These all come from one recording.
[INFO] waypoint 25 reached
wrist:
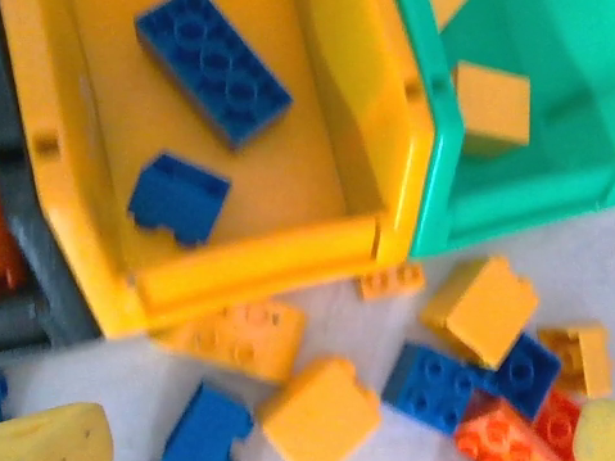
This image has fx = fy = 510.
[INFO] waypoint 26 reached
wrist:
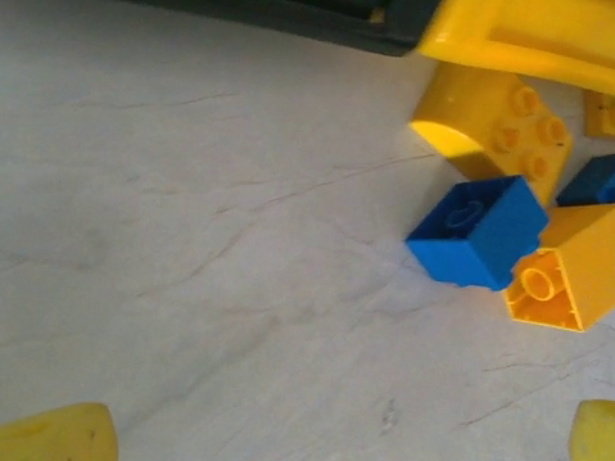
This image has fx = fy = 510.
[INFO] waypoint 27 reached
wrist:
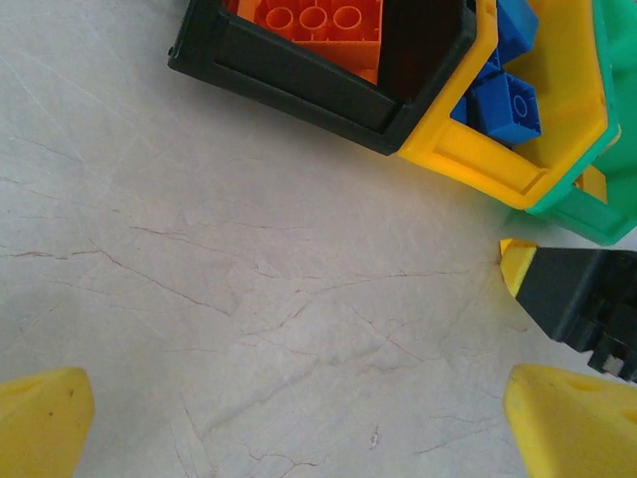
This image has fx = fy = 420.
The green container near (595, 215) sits 31 centimeters from the gripper's fingertips.
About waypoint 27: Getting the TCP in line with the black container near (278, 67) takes 1 centimeter to the left and 6 centimeters up.
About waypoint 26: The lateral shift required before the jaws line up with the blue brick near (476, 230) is 4 centimeters to the right.
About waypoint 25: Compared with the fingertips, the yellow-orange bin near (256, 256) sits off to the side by 3 centimeters to the left.
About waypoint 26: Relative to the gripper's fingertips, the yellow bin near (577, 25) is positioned 7 centimeters to the right, 6 centimeters up and 9 centimeters forward.
